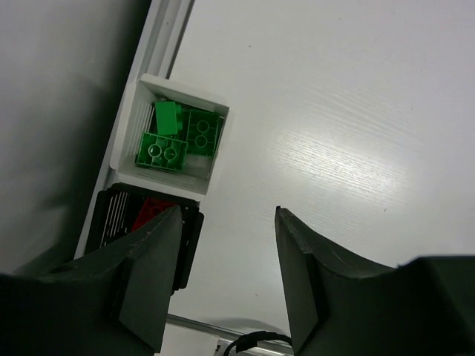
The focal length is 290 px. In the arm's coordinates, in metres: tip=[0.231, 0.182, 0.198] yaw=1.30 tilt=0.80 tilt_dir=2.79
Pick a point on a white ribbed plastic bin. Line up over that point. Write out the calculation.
White ribbed plastic bin: at (191, 188)
Where the gripper would land: (220, 182)
Gap right in the picture ≈ -0.026 m
Gap up in the picture ≈ 0.003 m
Picture right, in the arm's axes = (cos(yaw), sin(yaw)) = (cos(1.30), sin(1.30)) = (0.267, 0.964)
Picture up, in the arm's axes = (-sin(yaw), cos(yaw)) = (-0.964, 0.267)
Move = gap right · picture right + gap up · picture up = -0.026 · (0.267, 0.964) + 0.003 · (-0.964, 0.267) = (-0.010, -0.024) m
Goal = tip + move = (0.231, 0.182) + (-0.010, -0.024) = (0.221, 0.158) m
Distance to move = √((-0.010)² + (-0.024)²) = 0.026 m
Lined up to begin with (within 0.02 m)? 0.026 ≥ 0.02, so no
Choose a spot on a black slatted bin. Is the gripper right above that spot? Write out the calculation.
Black slatted bin: at (121, 208)
Where the gripper would land: (220, 182)
Gap right in the picture ≈ -0.100 m
Gap up in the picture ≈ -0.021 m
Picture right, in the arm's axes = (cos(yaw), sin(yaw)) = (cos(1.30), sin(1.30)) = (0.267, 0.964)
Picture up, in the arm's axes = (-sin(yaw), cos(yaw)) = (-0.964, 0.267)
Move = gap right · picture right + gap up · picture up = -0.100 · (0.267, 0.964) + (-0.021) · (-0.964, 0.267) = (-0.006, -0.102) m
Goal = tip + move = (0.231, 0.182) + (-0.006, -0.102) = (0.225, 0.080) m
Distance to move = √((-0.006)² + (-0.102)²) = 0.102 m
Lined up (within 0.02 m)? 0.102 ≥ 0.02, so no
